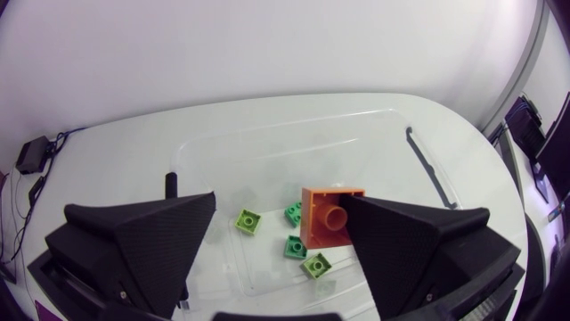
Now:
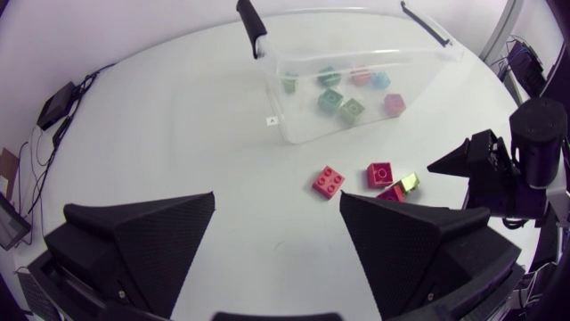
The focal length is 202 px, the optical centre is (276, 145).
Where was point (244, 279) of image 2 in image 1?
out of view
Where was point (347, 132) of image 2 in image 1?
[308, 284]
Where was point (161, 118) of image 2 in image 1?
hidden
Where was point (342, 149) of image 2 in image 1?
[298, 302]
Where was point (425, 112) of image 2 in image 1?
hidden
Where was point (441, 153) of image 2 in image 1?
hidden
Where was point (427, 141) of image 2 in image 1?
hidden
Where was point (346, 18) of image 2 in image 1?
[334, 103]
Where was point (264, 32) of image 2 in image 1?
[184, 294]
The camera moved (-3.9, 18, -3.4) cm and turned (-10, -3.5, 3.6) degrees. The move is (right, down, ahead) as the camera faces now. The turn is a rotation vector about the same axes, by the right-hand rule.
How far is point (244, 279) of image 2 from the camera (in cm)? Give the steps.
Same point in image 1: out of view, so can't triangulate
Depth ≈ 21.7 cm
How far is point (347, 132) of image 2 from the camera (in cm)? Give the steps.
Same point in image 1: (308, 284)
Lens distortion: too large to triangulate
Depth ≈ 31.3 cm
